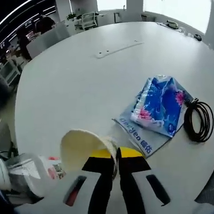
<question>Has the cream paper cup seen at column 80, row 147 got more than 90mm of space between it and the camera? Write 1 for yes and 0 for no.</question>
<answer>1</answer>
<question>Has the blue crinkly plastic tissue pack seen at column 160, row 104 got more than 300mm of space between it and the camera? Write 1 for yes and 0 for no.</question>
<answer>0</answer>
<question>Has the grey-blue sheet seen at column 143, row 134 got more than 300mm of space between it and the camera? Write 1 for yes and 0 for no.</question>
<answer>0</answer>
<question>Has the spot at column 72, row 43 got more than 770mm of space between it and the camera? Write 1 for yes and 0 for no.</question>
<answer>0</answer>
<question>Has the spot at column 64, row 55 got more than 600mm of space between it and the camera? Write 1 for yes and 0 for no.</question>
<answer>0</answer>
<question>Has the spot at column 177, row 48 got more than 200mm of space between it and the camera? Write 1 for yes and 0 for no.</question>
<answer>1</answer>
